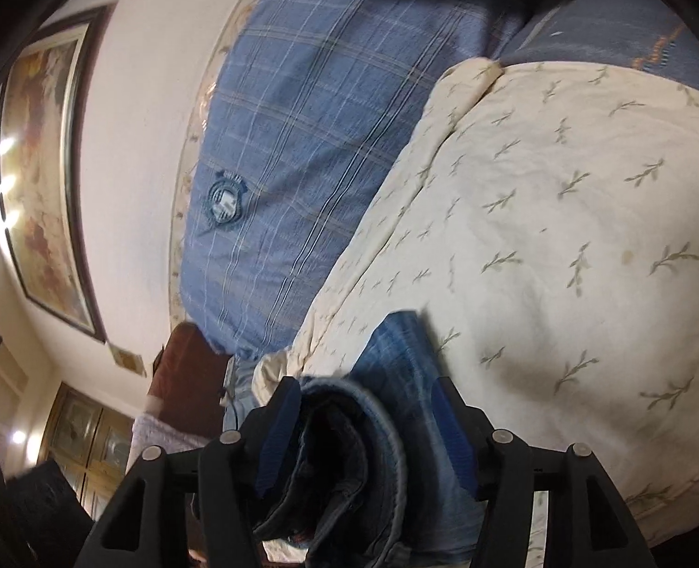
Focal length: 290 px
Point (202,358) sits 113 centimeters from the camera.
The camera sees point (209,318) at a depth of 81 centimeters.
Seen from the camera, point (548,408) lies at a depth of 10 centimeters.
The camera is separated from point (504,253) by 15 centimeters.
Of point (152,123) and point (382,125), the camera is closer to point (382,125).
